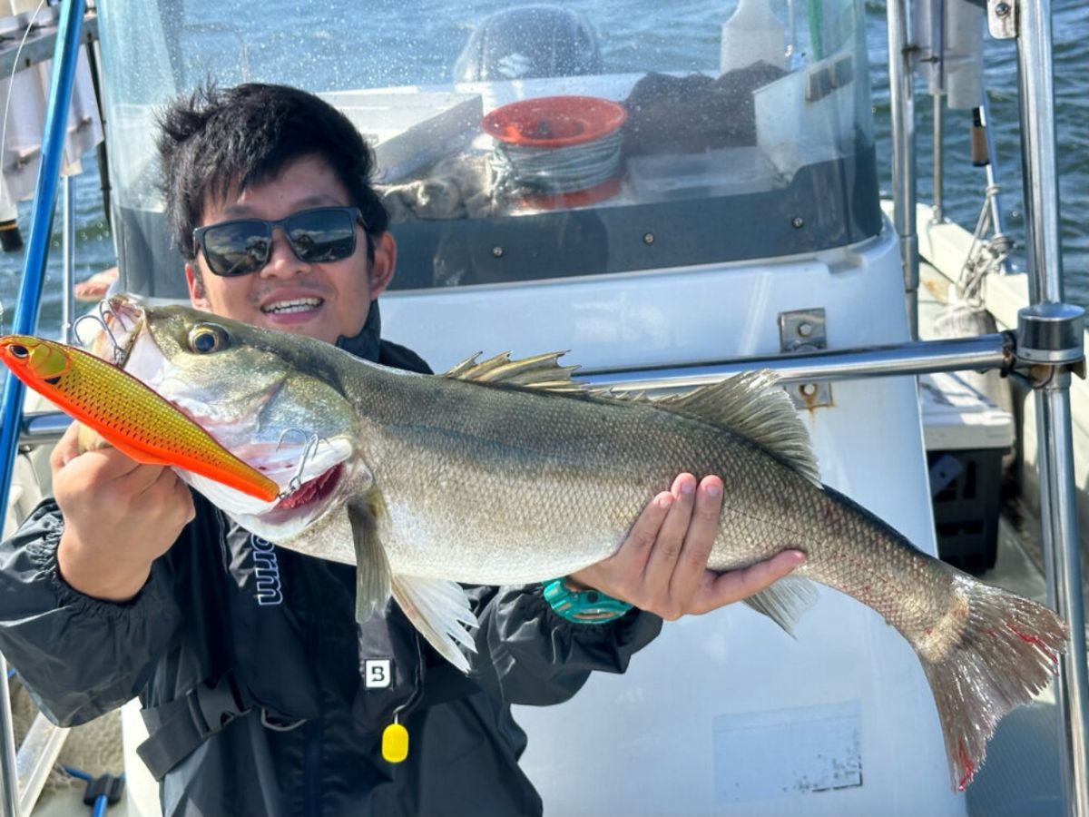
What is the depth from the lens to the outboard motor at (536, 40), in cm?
278.3
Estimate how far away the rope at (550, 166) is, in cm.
278.3
